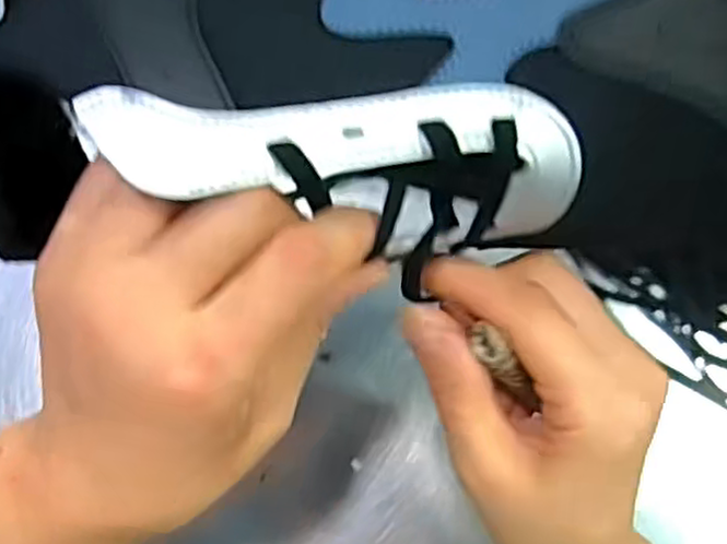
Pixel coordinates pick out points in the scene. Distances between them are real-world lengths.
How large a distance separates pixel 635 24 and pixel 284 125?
0.304ft

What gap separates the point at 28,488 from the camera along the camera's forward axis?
0.228 meters

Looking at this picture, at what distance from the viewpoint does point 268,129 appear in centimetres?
19.9

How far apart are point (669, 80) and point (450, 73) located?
0.056m

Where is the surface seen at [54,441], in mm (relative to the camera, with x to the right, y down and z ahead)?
(-94, 52, 224)

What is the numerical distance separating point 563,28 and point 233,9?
3.37 inches

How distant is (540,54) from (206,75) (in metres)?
0.085

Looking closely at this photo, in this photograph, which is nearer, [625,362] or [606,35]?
[606,35]

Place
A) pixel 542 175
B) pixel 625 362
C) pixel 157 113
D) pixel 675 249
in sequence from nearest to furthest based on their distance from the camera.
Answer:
pixel 157 113 < pixel 542 175 < pixel 625 362 < pixel 675 249

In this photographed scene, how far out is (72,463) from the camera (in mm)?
221

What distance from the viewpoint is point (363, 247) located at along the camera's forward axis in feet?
0.708

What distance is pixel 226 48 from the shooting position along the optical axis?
0.682ft

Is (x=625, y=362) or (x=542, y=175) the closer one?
(x=542, y=175)

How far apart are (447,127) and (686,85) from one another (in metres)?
0.062

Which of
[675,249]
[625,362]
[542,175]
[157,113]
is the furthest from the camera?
[675,249]

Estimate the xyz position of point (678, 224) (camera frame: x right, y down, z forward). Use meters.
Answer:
(0.150, -0.021, 0.400)

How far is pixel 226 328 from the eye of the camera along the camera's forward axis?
192 mm

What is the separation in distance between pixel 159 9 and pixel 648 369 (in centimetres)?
18.0

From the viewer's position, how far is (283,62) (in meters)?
0.210

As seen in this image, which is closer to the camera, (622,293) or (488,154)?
(488,154)

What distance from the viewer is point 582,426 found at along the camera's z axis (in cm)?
23.6

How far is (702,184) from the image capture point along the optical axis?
0.394 meters

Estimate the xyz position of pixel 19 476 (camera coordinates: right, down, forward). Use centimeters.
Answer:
(-10.8, 6.4, 22.9)
